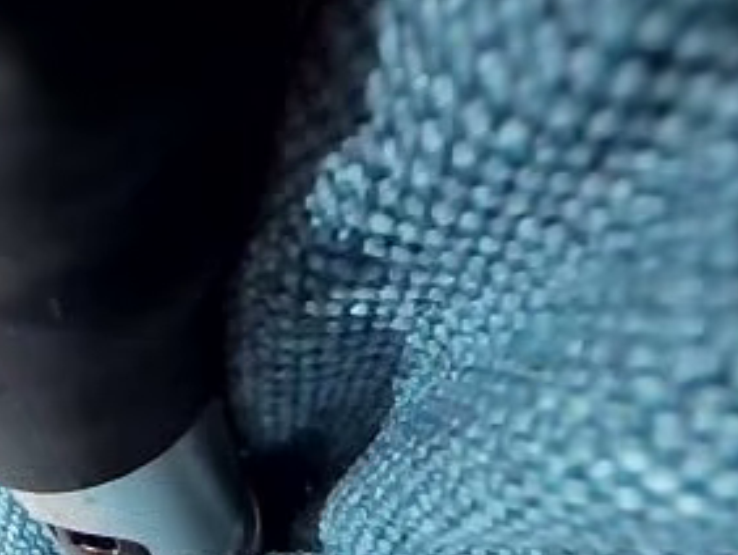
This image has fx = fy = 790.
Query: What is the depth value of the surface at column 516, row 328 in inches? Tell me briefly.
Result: 2.2 inches.
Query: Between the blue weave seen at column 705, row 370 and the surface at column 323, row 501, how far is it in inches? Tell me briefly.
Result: About 1.7 inches apart.
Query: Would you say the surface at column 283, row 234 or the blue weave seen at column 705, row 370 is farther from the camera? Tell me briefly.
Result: the surface at column 283, row 234
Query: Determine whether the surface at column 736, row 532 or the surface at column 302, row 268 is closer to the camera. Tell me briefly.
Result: Pretty sure it's the surface at column 736, row 532.
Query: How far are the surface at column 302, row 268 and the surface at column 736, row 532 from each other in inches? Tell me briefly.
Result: 1.4 inches
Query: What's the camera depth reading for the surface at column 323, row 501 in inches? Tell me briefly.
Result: The depth is 3.0 inches.
